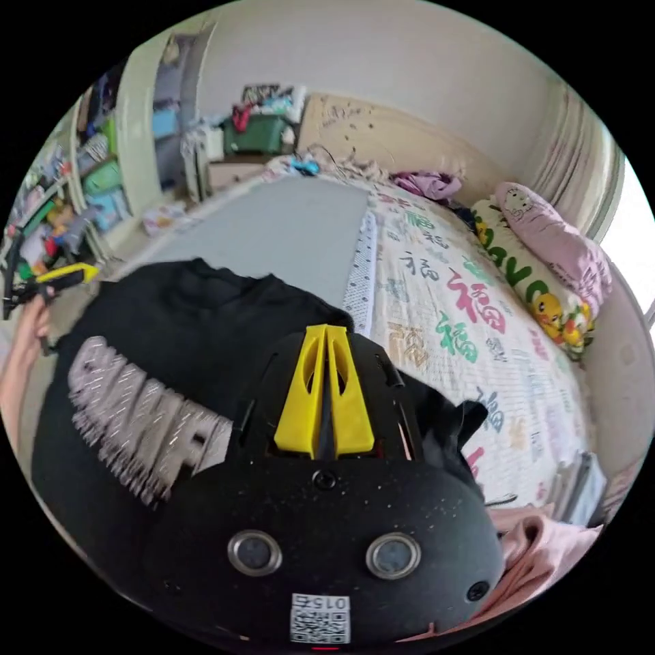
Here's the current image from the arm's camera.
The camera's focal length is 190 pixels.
> For this image, determine the depth of the patterned bed cover at <464, 321>.
39.3 centimeters
> Point to the T-shirt, then give the depth in cm.
<177, 321>, 26.1 centimeters
